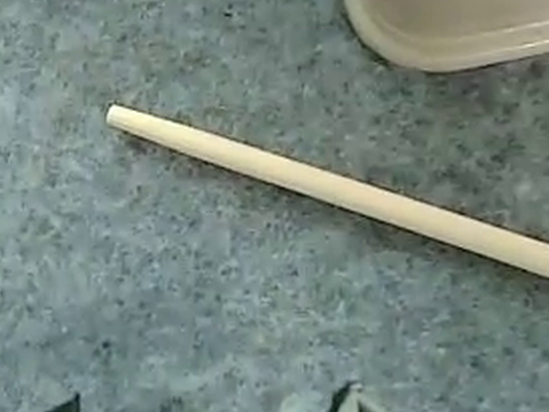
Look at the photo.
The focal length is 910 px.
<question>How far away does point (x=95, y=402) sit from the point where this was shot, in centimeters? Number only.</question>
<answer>17</answer>
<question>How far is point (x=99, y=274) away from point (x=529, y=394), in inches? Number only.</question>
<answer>3</answer>
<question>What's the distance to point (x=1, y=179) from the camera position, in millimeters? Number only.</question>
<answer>186</answer>
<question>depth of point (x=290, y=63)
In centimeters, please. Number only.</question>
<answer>19</answer>
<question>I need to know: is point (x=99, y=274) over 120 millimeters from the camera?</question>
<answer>Yes</answer>
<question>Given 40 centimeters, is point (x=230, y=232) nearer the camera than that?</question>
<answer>Yes</answer>
